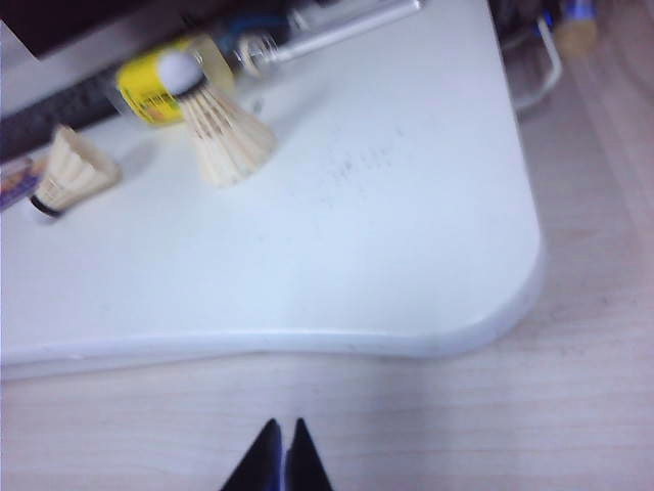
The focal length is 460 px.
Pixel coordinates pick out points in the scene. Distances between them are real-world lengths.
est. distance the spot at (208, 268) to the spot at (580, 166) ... 23.6 cm
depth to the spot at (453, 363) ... 23.7 cm
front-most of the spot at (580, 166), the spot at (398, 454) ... The spot at (398, 454)
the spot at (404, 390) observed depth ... 23.8 cm
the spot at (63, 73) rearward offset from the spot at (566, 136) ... 35.1 cm
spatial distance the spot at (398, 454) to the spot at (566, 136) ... 23.1 cm
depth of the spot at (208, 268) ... 27.7 cm
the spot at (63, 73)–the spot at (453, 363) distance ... 68.5 cm
